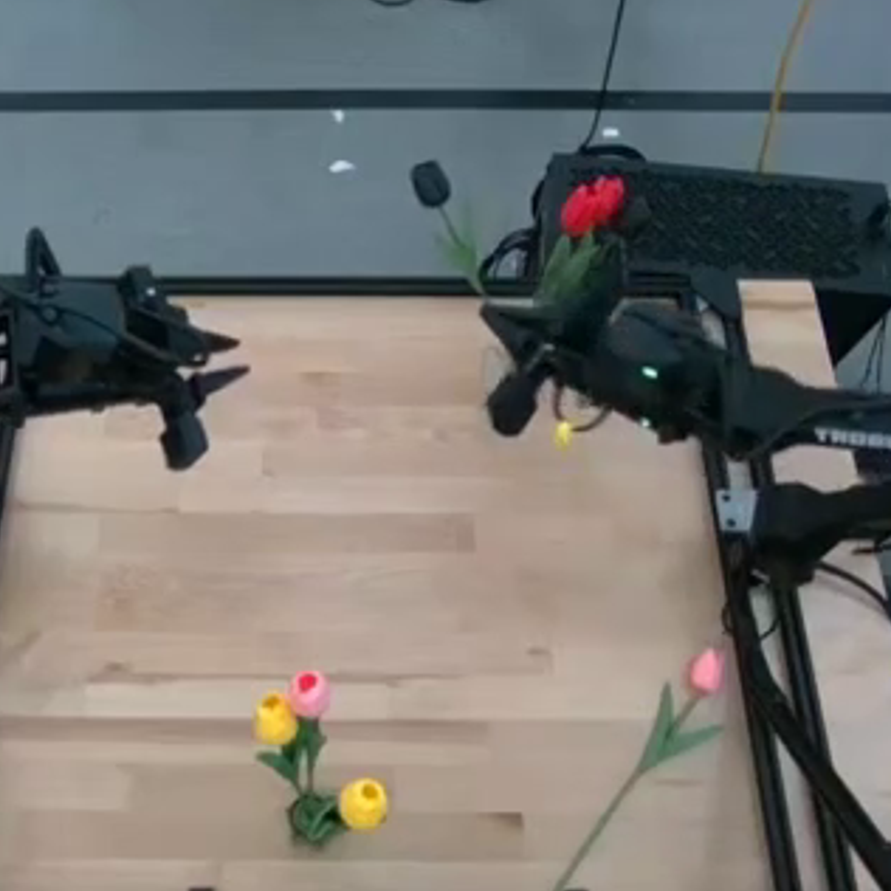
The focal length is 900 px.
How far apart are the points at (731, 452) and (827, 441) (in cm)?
7.4
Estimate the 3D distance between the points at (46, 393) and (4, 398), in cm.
4.0
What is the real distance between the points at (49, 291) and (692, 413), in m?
0.515
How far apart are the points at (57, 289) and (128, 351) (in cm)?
9.3
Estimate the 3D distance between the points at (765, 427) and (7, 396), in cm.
60.3
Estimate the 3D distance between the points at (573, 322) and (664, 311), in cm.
7.4
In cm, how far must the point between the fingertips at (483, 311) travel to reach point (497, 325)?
3.0
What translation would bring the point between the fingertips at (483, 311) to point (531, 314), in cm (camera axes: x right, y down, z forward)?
4.1, 0.6, -3.1
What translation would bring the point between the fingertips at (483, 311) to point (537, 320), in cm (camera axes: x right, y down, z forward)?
4.4, 1.3, -4.0
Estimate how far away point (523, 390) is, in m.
0.800
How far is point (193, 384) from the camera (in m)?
0.783
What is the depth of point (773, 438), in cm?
73.9
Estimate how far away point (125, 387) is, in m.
0.754
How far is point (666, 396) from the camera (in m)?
0.746
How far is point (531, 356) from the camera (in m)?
0.831
